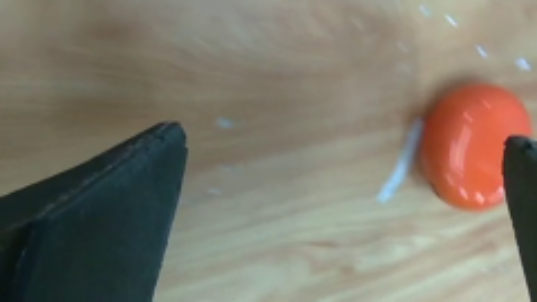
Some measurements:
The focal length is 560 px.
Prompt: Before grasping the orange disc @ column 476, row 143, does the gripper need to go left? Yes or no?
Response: no

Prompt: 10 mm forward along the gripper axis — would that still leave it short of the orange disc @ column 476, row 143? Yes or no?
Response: yes

